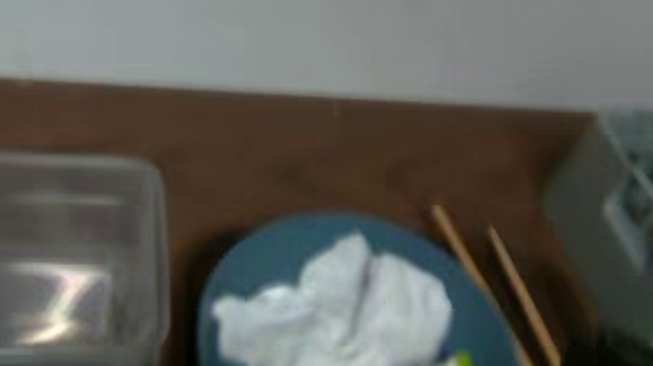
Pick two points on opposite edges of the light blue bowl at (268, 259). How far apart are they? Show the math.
Real size ≈ 19.7 cm
Opposite edges: (199, 358), (515, 358)
Apparent size = 515 - 199 = 316 px
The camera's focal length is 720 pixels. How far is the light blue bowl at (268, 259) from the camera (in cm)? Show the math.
Distance = focal length · real size / apparent size = 720 · 19.7 / 316 = 44.9 cm
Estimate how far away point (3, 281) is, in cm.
47.6
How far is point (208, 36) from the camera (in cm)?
63.3
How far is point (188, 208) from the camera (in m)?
0.560
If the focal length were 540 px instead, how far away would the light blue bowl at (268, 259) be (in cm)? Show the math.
Distance = focal length · real size / apparent size = 540 · 19.7 / 316 = 33.7 cm
